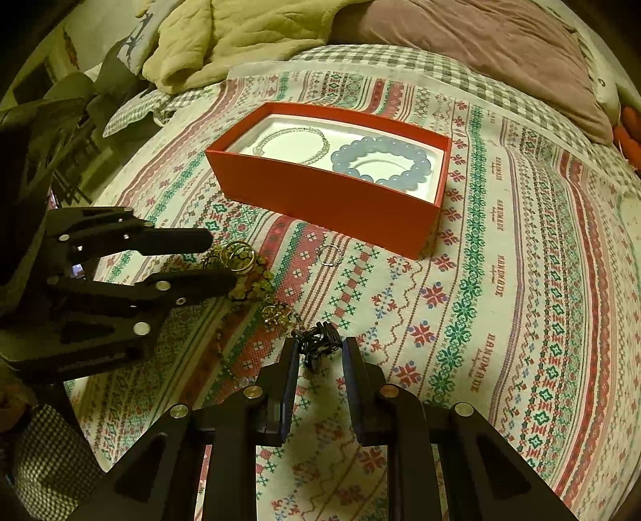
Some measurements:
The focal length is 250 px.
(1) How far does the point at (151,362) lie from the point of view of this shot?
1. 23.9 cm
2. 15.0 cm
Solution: 2. 15.0 cm
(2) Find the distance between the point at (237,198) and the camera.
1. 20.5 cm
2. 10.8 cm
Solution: 1. 20.5 cm
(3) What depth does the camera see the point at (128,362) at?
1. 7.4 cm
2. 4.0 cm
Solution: 1. 7.4 cm
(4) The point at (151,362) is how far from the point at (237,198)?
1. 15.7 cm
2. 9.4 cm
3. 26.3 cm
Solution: 1. 15.7 cm
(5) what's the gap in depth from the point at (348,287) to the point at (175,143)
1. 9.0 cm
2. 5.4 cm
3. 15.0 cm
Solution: 3. 15.0 cm
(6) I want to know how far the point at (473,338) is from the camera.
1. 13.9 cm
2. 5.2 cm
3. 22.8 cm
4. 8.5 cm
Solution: 1. 13.9 cm
